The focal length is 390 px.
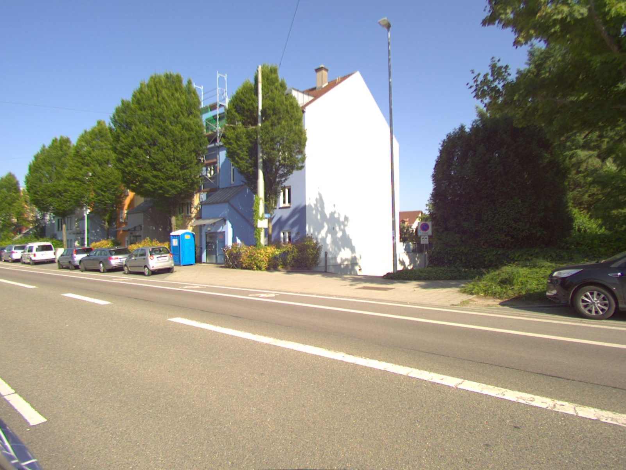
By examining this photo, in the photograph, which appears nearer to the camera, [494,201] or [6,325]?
[6,325]

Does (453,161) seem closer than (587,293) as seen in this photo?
No

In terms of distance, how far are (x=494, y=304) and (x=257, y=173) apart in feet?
52.0

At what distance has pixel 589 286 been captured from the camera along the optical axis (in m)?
8.15

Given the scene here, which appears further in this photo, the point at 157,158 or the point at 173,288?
the point at 157,158

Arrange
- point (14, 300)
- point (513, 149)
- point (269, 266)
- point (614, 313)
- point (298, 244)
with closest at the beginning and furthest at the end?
point (614, 313), point (14, 300), point (513, 149), point (269, 266), point (298, 244)

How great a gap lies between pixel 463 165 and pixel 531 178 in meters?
2.44

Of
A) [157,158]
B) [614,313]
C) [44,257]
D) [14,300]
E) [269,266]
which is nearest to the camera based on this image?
[614,313]

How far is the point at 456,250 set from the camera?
15929 mm

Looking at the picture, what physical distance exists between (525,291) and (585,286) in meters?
2.27

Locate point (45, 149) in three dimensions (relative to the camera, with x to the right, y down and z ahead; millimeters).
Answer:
(-28914, -8926, 41674)

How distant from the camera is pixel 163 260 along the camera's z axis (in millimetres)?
20661

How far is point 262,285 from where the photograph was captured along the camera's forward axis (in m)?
15.6

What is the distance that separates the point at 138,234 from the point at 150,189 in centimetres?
755

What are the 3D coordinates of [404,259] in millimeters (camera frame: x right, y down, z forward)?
(7696, 2048, 32942)

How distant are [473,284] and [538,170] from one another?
18.1ft

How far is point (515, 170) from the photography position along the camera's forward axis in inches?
550

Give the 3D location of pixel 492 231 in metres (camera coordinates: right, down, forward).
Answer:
(6.87, -0.14, 15.04)

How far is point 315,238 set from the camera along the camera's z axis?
24.0m

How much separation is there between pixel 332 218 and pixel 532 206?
12983 mm

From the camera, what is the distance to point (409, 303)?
408 inches

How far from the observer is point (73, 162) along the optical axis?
35.3 meters

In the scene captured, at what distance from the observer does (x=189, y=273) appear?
2105cm
